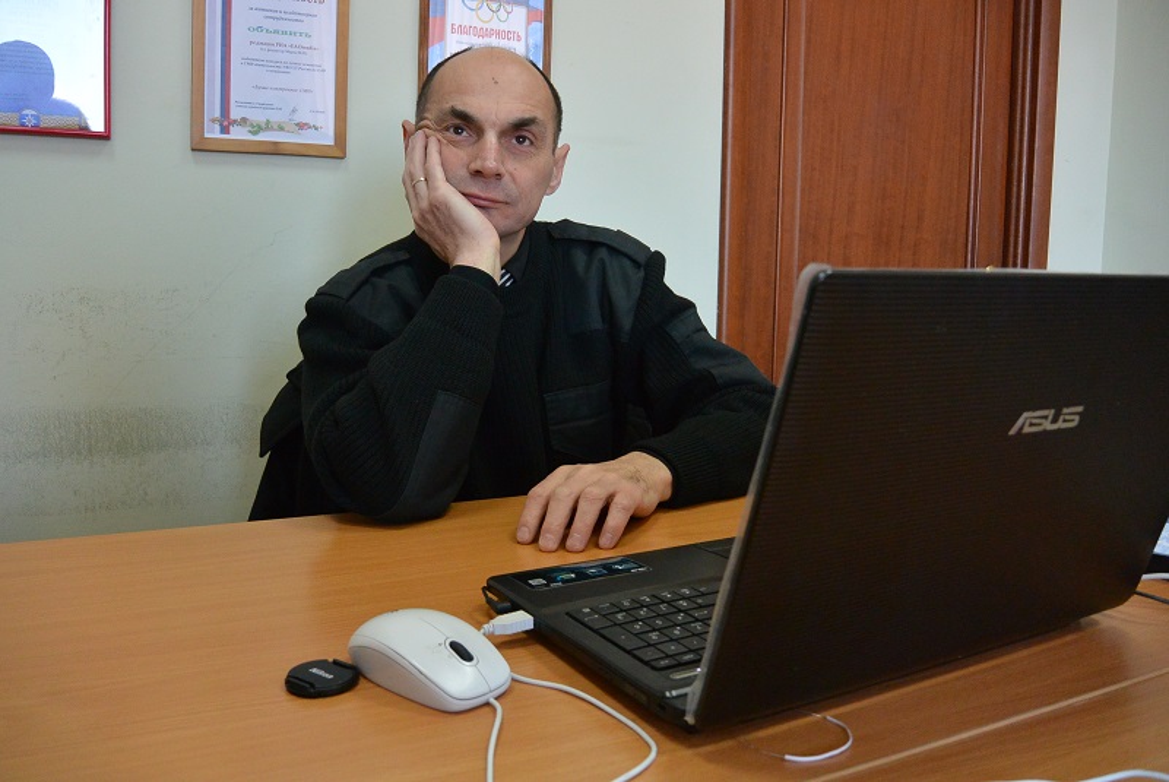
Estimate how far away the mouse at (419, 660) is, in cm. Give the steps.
Endpoints: (358, 628), (507, 689)
Real size ≈ 9.9 cm
Size in pixels = √((507 - 358)² + (689 - 628)²) = 161 px
Focal length ≈ 940 px
Depth = focal length · real size / size in pixels = 940 · 9.9 / 161 = 57.8 cm
